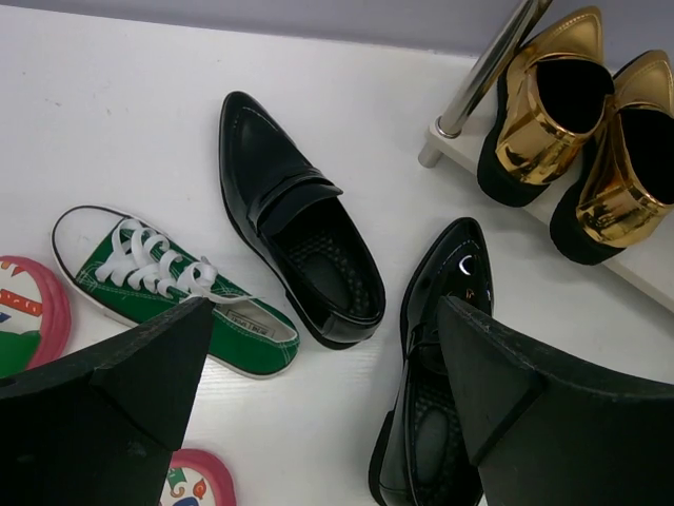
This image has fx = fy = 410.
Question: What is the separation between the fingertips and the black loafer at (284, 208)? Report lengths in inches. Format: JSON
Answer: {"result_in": 9.3}

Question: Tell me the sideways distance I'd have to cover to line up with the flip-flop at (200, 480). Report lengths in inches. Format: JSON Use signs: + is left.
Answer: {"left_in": 4.3}

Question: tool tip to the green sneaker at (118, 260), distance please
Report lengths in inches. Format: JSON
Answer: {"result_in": 11.4}

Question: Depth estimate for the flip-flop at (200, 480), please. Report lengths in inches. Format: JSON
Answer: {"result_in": 13.3}

